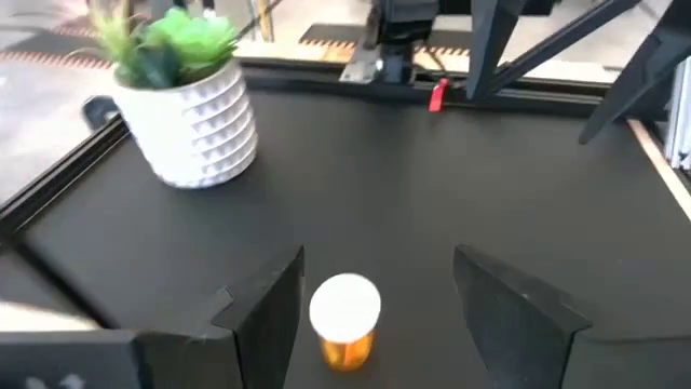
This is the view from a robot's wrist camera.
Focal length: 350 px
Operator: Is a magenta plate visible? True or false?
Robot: false
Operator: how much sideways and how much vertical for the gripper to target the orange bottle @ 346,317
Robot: left by 12 millimeters and down by 92 millimeters
